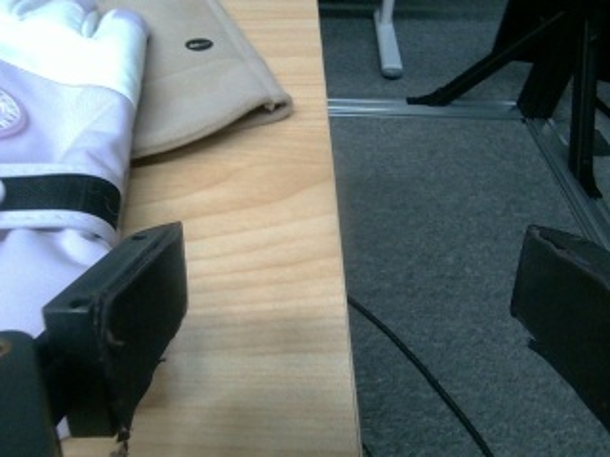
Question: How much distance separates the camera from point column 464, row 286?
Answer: ~35 inches

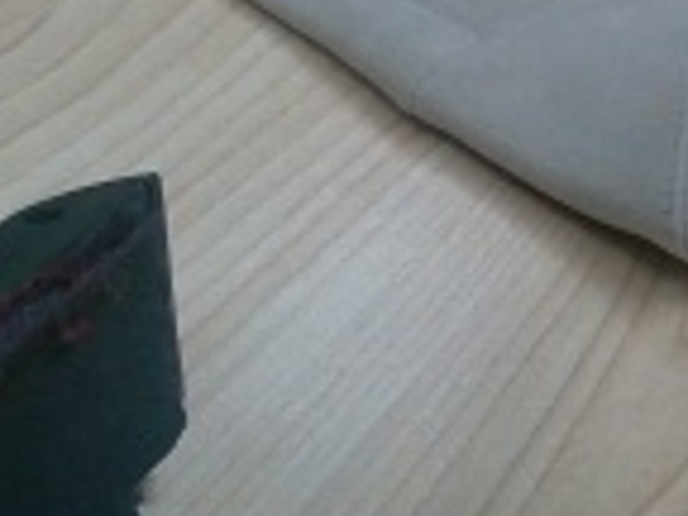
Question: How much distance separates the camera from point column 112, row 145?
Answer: ~7 inches

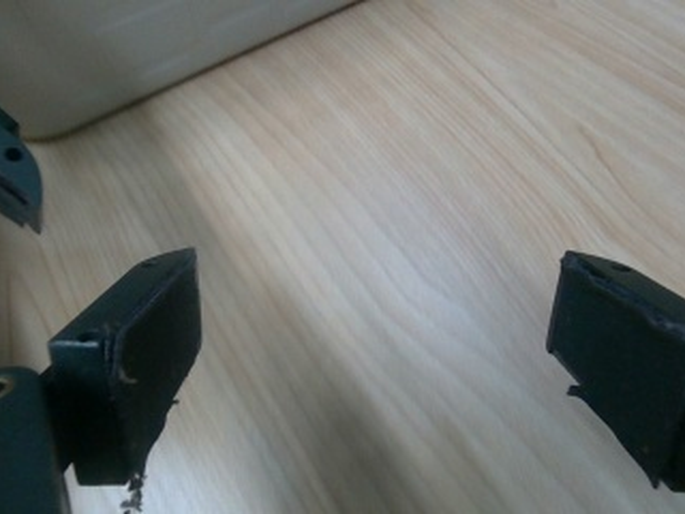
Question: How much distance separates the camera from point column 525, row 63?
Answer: ~9 inches

